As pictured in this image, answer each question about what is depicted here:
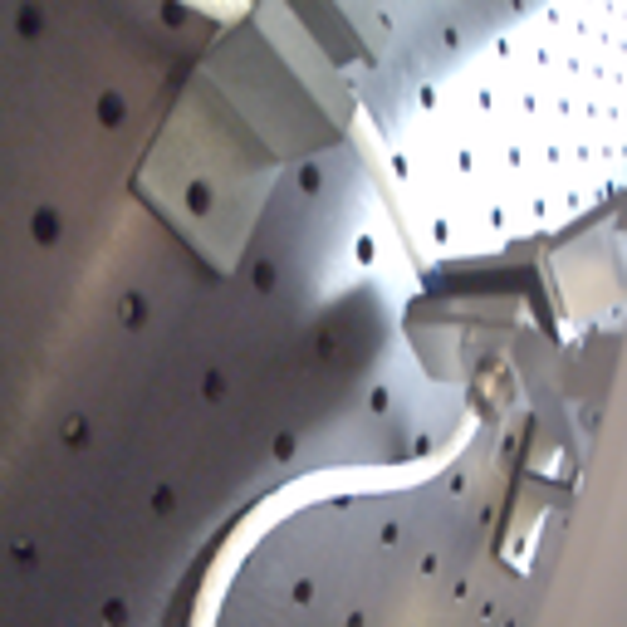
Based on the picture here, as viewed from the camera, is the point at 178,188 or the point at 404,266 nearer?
the point at 178,188

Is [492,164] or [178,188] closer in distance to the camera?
[178,188]

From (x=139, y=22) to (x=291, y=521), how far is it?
106mm

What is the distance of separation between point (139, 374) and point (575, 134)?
0.733 ft

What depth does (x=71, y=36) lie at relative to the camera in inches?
3.92

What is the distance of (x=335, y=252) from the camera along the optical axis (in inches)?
5.71

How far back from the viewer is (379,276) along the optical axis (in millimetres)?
155

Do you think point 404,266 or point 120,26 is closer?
point 120,26

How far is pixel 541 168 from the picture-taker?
0.211 metres

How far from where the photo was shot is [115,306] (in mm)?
109

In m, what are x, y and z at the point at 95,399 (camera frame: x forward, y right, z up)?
(0.107, -0.050, -0.014)

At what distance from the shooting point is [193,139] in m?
0.115

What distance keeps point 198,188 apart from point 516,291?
80 millimetres

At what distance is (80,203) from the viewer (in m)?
0.103

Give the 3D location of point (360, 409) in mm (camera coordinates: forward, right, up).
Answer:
(152, 12, -20)

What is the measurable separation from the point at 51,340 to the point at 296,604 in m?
0.088

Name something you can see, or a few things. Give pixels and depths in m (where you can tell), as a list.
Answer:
- grey bracket fixture (227, 134): 0.120 m
- cable (296, 502)

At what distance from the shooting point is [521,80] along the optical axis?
20.2cm
